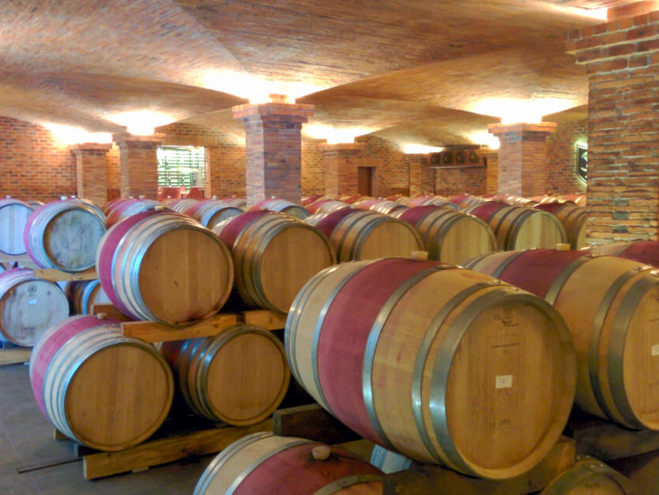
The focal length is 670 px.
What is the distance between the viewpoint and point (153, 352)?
4.29 metres

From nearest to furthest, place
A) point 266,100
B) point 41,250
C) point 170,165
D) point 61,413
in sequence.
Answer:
point 61,413 < point 41,250 < point 266,100 < point 170,165

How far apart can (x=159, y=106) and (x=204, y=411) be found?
12904 mm

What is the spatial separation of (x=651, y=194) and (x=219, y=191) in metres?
17.5

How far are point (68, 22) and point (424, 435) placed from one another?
8498mm

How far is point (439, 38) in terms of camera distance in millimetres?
9412

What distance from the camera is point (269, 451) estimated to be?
2435mm

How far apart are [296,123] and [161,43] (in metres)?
3.01

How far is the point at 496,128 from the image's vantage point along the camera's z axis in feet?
49.5

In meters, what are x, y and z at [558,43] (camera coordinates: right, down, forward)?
(3.46, -3.09, 10.12)

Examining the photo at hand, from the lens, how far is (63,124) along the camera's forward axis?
1925cm

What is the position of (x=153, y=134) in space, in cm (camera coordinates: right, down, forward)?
(-469, -300, 1770)

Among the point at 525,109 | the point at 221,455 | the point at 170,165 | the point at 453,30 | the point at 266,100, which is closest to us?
the point at 221,455

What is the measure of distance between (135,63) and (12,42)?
194 cm

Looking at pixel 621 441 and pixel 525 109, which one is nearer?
pixel 621 441

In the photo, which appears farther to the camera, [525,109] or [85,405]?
[525,109]

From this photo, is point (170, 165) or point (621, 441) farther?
point (170, 165)

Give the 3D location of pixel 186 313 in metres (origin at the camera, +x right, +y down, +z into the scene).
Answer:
(-0.91, 0.42, 4.22)

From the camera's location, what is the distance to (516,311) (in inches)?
85.0

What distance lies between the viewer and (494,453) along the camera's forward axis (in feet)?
7.03

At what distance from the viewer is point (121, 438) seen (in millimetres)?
4247

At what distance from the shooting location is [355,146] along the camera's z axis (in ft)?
69.9

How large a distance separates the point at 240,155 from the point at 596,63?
1711cm
